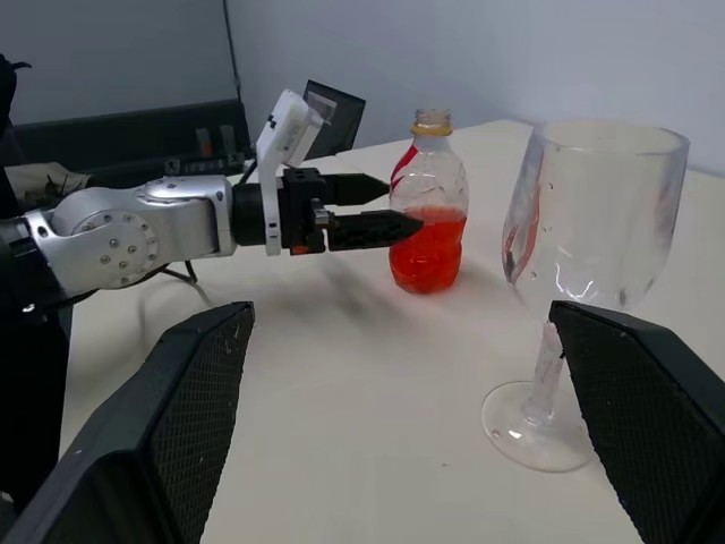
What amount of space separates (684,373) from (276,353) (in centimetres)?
29.1

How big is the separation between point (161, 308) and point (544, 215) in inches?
12.77

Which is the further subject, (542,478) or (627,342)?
(542,478)

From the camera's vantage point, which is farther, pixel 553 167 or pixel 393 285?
pixel 393 285

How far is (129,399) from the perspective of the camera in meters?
0.062

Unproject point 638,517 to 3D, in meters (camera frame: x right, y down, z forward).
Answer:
(0.046, 0.040, 0.073)

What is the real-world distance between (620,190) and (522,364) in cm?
17.5

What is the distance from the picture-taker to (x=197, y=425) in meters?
0.070

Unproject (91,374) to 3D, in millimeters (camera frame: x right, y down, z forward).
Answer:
(-195, 73, 320)

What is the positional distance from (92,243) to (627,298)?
29.7cm

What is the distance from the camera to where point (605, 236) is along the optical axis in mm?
177

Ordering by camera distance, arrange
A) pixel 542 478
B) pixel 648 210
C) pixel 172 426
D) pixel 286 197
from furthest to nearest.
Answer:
pixel 286 197 → pixel 542 478 → pixel 648 210 → pixel 172 426

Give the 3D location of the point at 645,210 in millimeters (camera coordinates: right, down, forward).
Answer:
(110, -25, 170)

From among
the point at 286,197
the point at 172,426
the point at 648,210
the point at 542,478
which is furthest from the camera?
the point at 286,197

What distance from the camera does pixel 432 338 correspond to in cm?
34.0

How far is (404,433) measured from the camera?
269mm

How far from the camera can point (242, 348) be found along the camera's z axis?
0.094m

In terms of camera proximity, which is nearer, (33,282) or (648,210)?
(648,210)

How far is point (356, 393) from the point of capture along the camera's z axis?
0.973ft

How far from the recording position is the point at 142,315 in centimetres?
37.8

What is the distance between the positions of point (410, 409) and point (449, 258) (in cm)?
14.3

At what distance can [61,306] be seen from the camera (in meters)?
0.286
